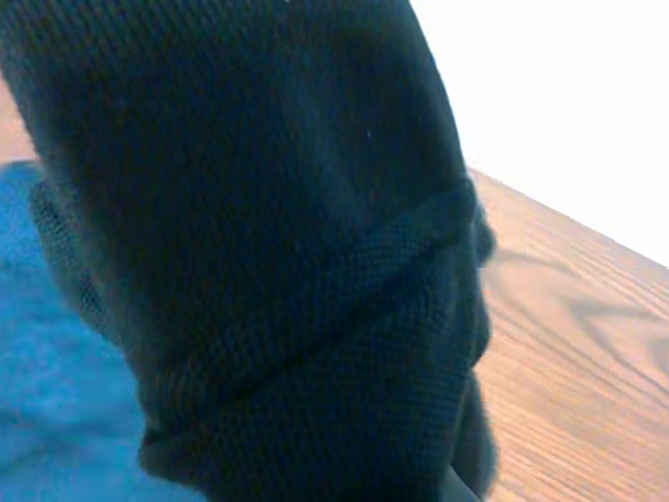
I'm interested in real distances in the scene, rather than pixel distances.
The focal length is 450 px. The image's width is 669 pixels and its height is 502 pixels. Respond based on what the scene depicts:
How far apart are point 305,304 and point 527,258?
0.427 meters

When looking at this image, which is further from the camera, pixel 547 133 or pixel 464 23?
pixel 547 133

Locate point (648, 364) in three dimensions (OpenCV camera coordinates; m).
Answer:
(0.310, 0.112, 0.431)

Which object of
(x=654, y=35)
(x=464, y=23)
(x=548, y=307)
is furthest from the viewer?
(x=548, y=307)

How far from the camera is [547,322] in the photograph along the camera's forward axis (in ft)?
1.385

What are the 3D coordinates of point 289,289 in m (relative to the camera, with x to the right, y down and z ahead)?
(-0.006, 0.006, 0.065)

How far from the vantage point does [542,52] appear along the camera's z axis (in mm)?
334

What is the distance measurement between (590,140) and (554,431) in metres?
0.254

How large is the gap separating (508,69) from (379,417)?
362 millimetres

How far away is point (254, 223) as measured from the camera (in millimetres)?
65

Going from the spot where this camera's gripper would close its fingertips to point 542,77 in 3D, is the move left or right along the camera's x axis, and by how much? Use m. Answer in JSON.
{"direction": "right", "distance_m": 0.162}

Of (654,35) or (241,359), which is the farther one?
(654,35)

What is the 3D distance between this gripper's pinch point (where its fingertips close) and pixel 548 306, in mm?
392

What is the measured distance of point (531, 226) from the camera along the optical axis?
1.508 ft

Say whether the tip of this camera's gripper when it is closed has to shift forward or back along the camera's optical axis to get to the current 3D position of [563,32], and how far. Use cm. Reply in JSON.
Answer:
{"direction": "forward", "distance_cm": 22.2}

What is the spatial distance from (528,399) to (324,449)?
1.257 ft

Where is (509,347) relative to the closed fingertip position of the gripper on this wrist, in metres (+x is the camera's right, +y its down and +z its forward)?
(0.156, 0.054, 0.307)

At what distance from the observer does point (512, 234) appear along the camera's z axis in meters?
0.450

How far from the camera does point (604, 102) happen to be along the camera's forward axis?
347 mm

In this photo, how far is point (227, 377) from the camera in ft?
0.203

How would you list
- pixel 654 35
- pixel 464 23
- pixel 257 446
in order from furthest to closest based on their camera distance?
pixel 464 23 > pixel 654 35 > pixel 257 446

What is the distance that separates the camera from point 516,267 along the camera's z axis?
0.437 meters

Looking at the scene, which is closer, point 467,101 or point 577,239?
point 467,101

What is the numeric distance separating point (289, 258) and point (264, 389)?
19mm

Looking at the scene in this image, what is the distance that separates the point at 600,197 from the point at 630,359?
0.528 ft

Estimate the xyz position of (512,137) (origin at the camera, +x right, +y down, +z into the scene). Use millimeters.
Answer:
(163, -104, 409)

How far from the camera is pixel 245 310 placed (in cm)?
6.4
